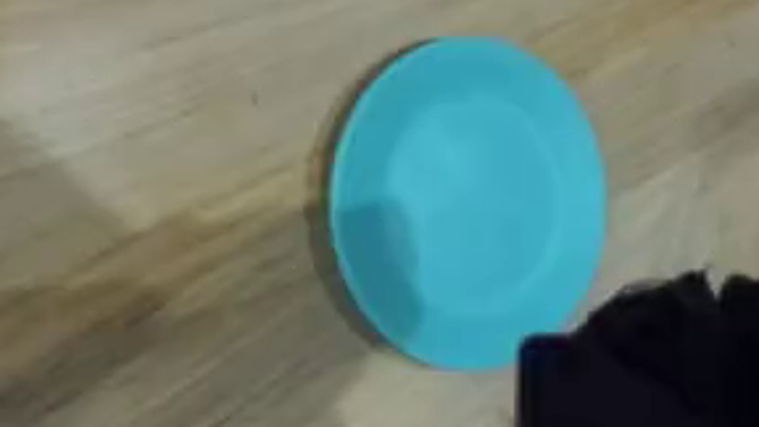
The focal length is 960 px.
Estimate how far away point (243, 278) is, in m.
0.29
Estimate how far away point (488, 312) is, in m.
0.34
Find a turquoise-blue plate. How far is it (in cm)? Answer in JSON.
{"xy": [465, 185], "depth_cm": 33.6}
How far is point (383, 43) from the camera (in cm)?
32.0
